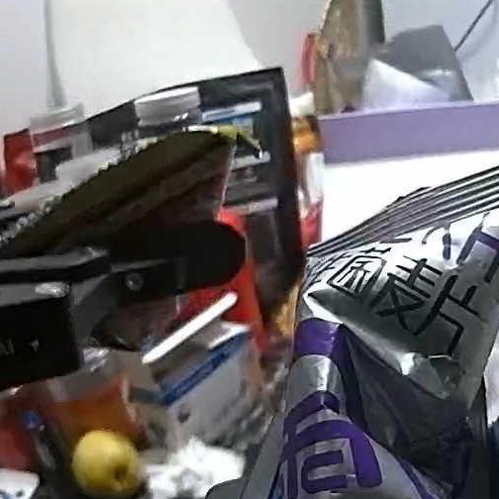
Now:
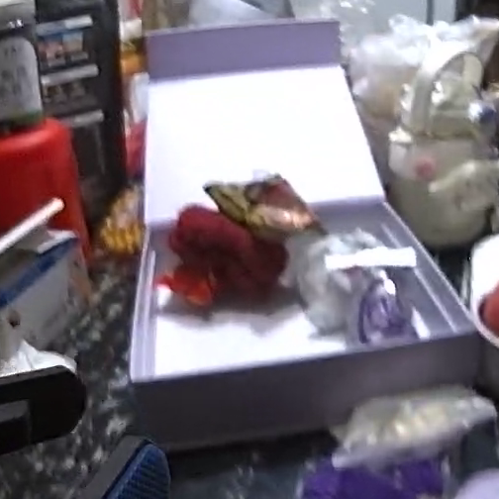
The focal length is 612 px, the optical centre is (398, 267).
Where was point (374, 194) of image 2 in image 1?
out of view
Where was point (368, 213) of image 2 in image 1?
out of view
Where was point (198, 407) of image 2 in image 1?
out of view
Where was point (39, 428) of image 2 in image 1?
moved
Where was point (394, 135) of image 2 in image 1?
out of view
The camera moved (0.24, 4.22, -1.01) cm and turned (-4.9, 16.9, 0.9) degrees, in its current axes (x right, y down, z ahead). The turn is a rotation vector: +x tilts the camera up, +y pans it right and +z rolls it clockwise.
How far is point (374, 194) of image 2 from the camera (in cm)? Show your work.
In image 1: out of view, so can't triangulate
Depth ~ 57.2 cm
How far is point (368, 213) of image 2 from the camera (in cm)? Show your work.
In image 1: out of view, so can't triangulate
Depth ~ 57.2 cm
